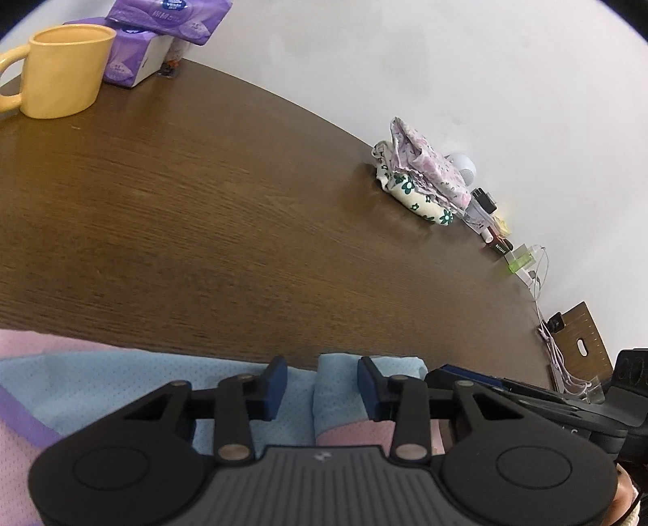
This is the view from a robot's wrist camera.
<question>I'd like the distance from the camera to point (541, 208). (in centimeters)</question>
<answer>82.9</answer>
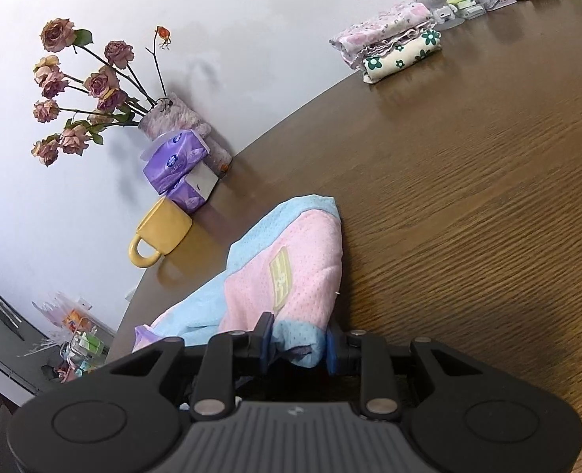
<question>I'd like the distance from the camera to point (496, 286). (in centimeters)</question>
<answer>11.6</answer>
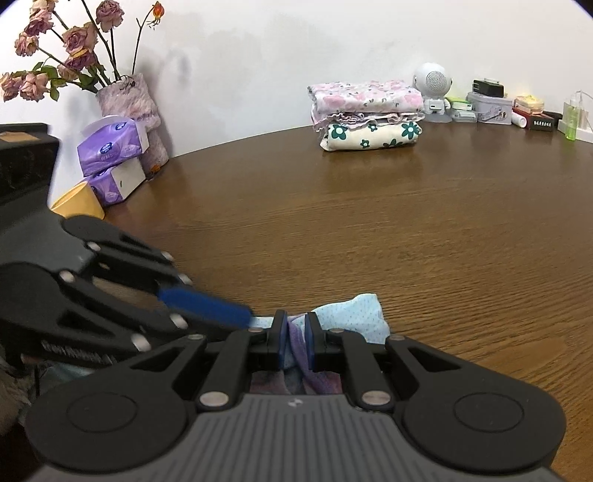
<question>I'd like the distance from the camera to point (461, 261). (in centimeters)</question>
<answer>19.6</answer>
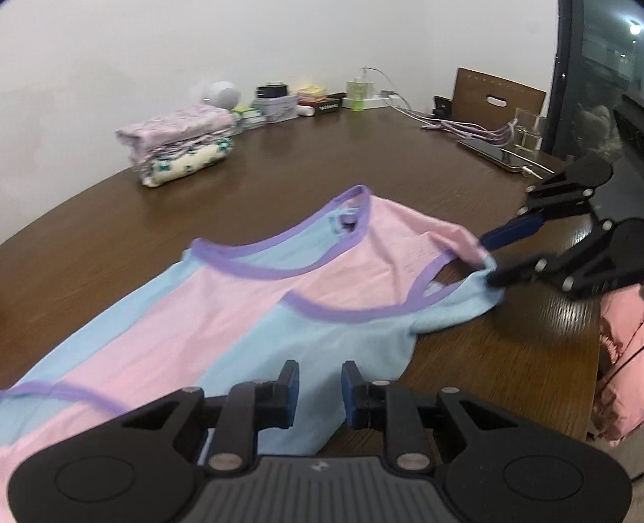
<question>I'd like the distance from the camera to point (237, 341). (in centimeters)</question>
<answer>21.1</answer>
